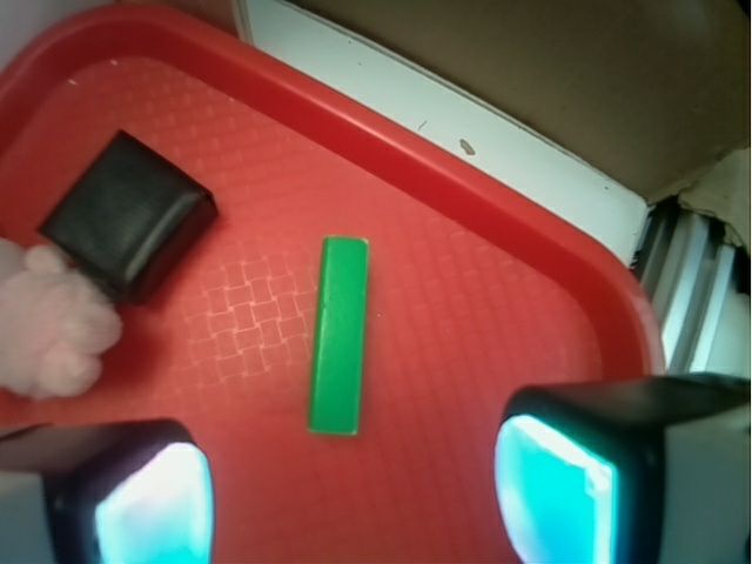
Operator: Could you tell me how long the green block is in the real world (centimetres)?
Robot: About 6.4 centimetres, I think.
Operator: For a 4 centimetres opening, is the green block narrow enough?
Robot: Yes
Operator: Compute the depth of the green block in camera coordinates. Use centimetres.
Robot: About 12.7 centimetres.
